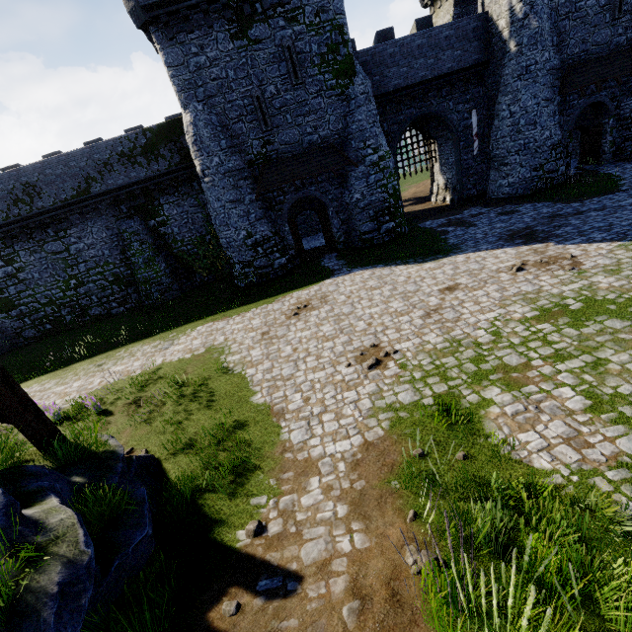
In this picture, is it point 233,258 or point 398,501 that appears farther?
point 233,258

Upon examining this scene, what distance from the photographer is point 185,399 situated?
10312 millimetres

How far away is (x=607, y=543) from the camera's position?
4.29 meters

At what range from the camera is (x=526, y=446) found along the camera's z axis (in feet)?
18.9

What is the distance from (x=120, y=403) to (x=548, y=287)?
14950mm

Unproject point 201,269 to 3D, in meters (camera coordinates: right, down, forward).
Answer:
(-8.50, -3.50, 23.56)

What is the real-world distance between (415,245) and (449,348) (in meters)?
11.0

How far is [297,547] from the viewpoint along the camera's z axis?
5.05m

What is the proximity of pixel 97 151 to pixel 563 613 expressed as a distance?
26.1 m

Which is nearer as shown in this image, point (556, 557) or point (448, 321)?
point (556, 557)

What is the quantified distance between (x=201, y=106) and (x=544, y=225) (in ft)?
60.6

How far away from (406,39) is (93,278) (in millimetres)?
26211

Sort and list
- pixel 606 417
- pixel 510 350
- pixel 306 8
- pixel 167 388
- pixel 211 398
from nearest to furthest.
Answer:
pixel 606 417 → pixel 510 350 → pixel 211 398 → pixel 167 388 → pixel 306 8

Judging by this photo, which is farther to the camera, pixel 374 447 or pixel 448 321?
pixel 448 321

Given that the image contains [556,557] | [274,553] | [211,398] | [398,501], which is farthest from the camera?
[211,398]

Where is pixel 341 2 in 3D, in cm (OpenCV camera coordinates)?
(131, -1628, 1641)

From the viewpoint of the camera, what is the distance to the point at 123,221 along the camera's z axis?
2112cm

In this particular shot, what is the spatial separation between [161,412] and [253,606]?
7.20m

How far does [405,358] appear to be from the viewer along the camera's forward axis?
8.98 metres

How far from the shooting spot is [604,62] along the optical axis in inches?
760

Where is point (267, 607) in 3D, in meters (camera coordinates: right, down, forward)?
(-0.64, 3.81, 4.12)

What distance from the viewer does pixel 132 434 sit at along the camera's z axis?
9477mm

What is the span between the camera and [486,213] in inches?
784
